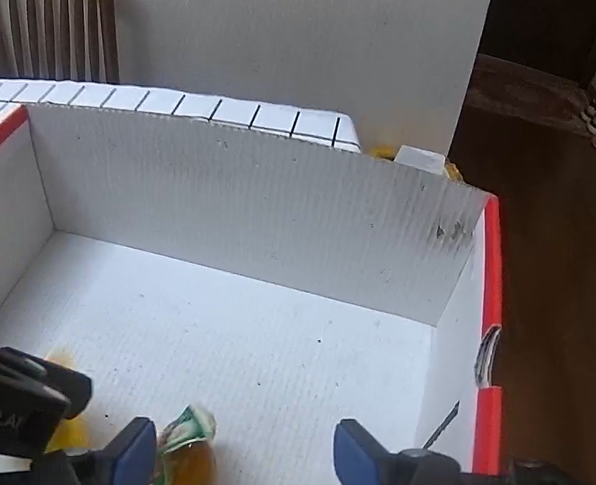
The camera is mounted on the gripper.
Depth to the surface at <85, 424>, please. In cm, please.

22.7 cm

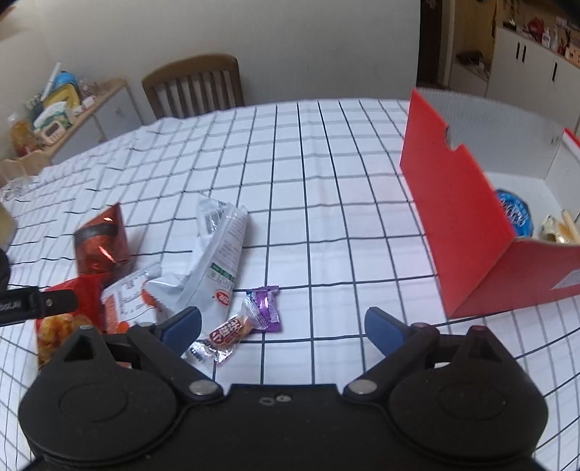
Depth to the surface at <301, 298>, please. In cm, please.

20.2 cm

